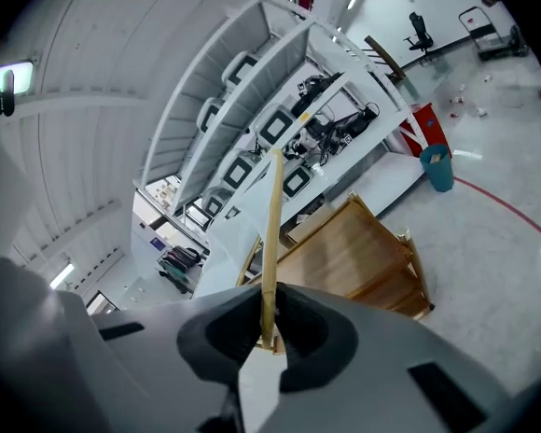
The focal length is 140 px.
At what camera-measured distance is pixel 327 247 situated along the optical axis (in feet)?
1.319

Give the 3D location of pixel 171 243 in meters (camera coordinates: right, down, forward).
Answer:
(-3.290, 0.881, 4.094)

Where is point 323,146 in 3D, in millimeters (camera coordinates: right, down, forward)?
(474, -627, 1152)

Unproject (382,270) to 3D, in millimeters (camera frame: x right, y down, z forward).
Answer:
(220, 106, 224)

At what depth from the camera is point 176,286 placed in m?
3.130

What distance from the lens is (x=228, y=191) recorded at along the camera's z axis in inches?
53.89

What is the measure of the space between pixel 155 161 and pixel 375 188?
1.998 metres

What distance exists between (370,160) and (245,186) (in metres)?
1.296

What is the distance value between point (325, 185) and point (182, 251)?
163.83 inches

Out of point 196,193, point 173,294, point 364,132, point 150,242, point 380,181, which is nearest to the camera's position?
point 364,132

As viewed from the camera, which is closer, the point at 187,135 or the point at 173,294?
the point at 187,135

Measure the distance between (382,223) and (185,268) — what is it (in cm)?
429.9

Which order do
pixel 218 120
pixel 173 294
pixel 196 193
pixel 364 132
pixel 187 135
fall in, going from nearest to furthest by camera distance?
pixel 218 120 < pixel 364 132 < pixel 187 135 < pixel 196 193 < pixel 173 294

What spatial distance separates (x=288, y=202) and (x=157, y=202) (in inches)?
49.35

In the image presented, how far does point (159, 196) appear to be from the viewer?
1.151 m

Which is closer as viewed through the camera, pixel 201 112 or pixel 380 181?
pixel 201 112

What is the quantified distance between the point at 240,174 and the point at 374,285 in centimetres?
102.5

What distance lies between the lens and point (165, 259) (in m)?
3.198

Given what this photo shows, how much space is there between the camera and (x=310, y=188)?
1042 mm

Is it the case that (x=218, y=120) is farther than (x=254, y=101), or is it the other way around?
(x=254, y=101)

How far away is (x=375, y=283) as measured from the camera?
0.224m

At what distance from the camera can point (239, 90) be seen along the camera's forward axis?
671 mm

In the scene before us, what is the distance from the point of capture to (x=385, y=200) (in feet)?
2.940
